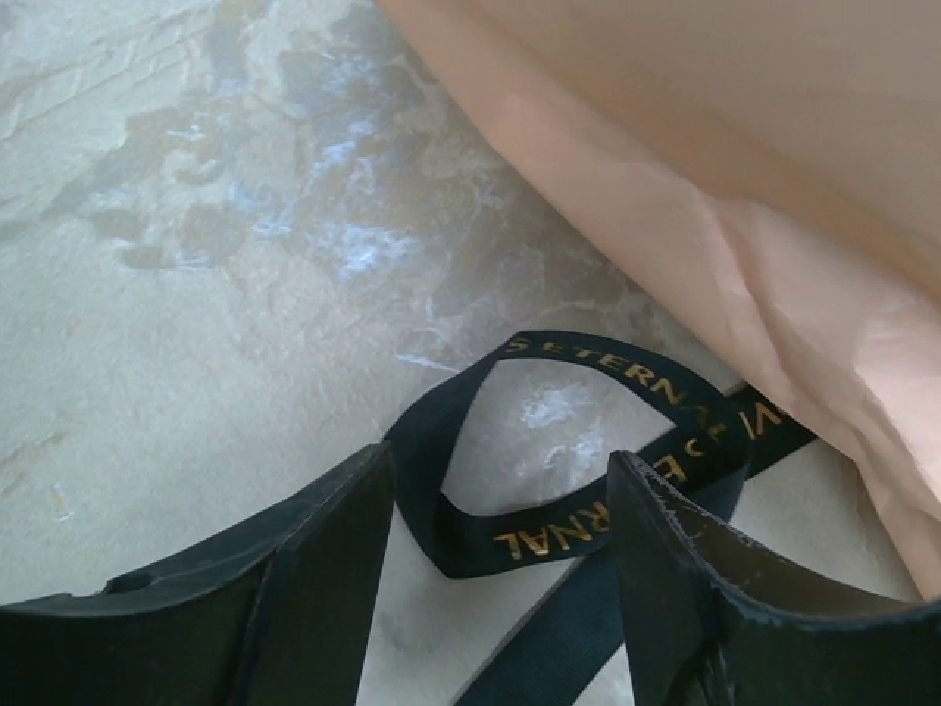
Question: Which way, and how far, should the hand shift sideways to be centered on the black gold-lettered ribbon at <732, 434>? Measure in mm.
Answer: 67 millimeters right

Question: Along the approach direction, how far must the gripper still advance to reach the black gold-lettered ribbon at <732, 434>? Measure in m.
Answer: Approximately 0.028 meters

